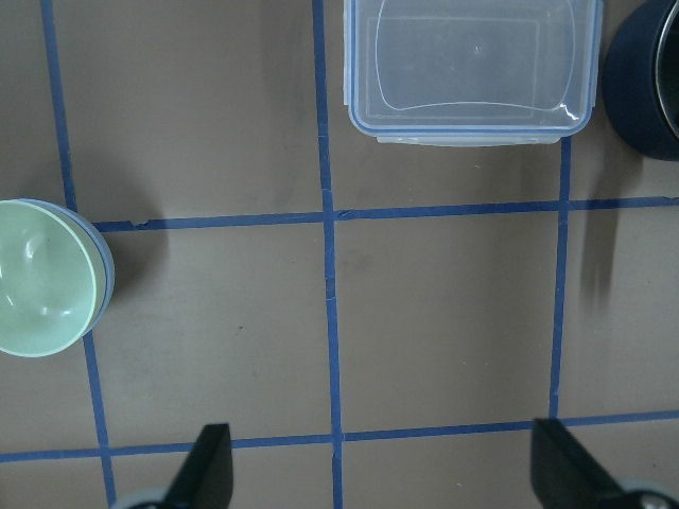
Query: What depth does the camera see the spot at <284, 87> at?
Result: 460 millimeters
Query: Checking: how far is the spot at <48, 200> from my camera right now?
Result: 471 millimeters
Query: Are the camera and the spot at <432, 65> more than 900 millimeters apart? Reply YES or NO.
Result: NO
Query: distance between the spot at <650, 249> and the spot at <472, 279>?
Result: 188 millimeters
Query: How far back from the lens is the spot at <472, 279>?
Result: 501 millimeters
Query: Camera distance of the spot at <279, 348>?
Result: 506 millimeters
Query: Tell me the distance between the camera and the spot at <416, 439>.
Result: 532 millimeters
